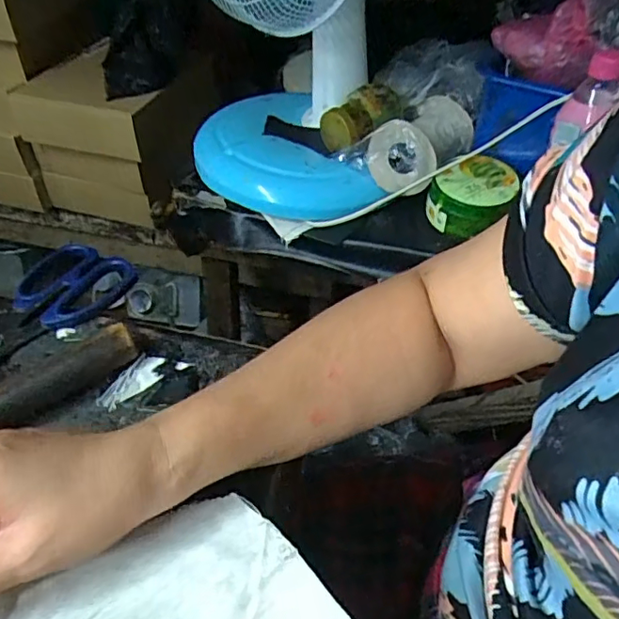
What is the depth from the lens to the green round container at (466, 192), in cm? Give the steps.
Edges: (429, 223), (513, 169)
Physical span across the line of sight: about 11.7 cm
Span in the image = sqrt((513 - 429)^2 + (223 - 169)^2) = 100 px
Focal length: about 550 px
Depth = focal length * physical span / span in the image = 550 * 11.7 / 100 = 64.3 cm
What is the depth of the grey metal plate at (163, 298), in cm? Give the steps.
Edges: (125, 298), (201, 298)
Physical span across the line of sight: about 14.1 cm
Span in the image = 201 - 125 = 76 px
Depth = focal length * physical span / span in the image = 550 * 14.1 / 76 = 102.0 cm
